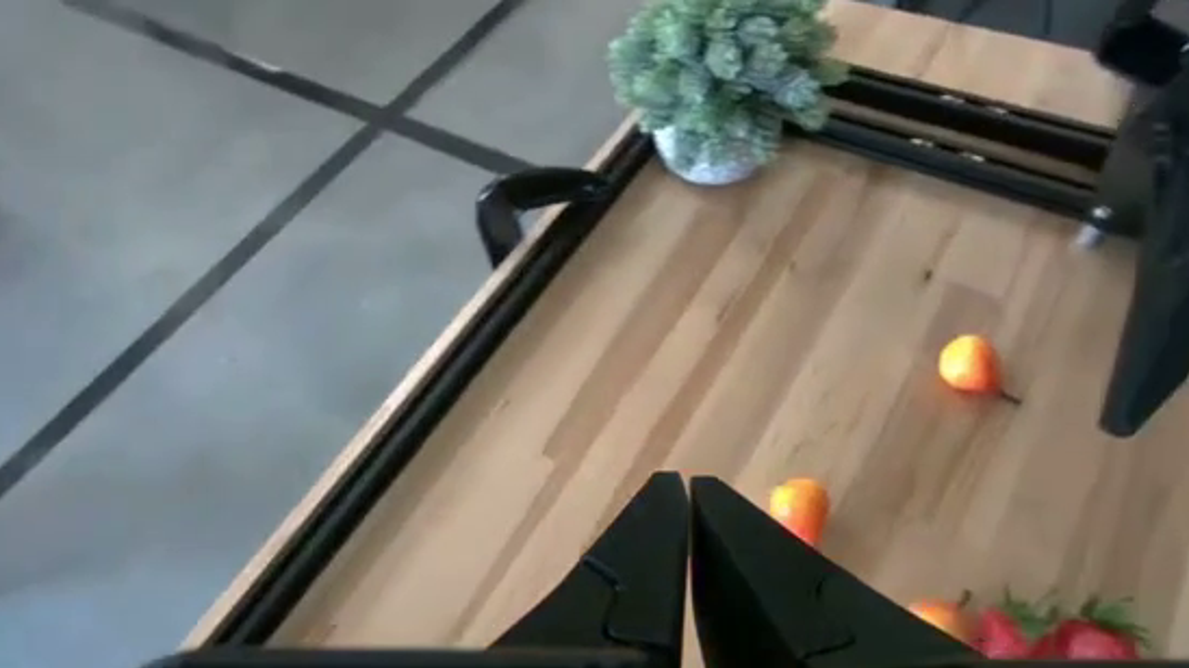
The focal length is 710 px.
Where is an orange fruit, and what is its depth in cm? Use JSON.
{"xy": [799, 502], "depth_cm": 37.2}
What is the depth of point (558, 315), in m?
0.489
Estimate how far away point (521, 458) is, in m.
0.435
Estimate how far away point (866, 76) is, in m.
0.548
